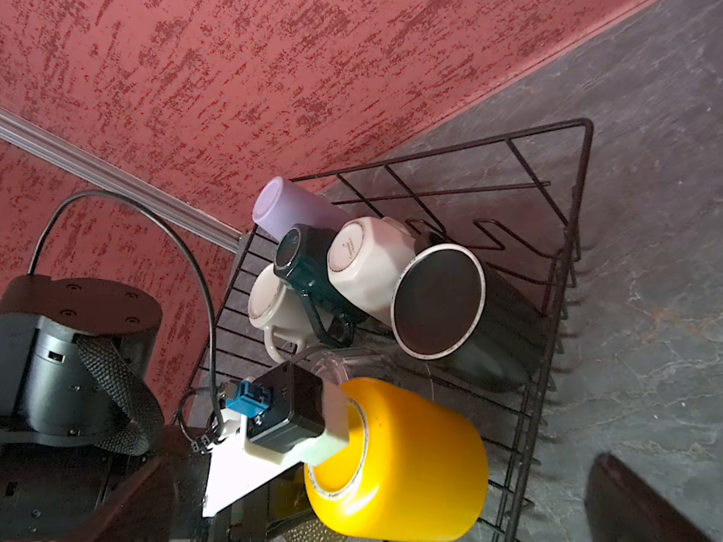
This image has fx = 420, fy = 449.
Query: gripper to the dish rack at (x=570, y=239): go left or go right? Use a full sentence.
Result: In the photo, the dish rack at (x=570, y=239) is found to the right of the gripper.
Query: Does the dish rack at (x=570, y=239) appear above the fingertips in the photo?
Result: Yep.
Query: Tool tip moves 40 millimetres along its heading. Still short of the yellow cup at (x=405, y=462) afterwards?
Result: yep
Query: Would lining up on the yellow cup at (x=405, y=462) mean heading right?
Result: yep
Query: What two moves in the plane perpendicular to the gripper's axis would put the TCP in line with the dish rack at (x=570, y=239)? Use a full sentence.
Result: Aligning the claw with the dish rack at (x=570, y=239) in the gripper's own frame takes 12.0 centimetres right and 2.5 centimetres down.
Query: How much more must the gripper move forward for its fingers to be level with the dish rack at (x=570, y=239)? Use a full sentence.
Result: For the fingertips to be even with the dish rack at (x=570, y=239), the arm must advance 16.4 centimetres.
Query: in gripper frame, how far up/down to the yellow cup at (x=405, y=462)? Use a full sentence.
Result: The gripper's vertical error to the yellow cup at (x=405, y=462), expressed in its own frame, is 11.4 centimetres down.
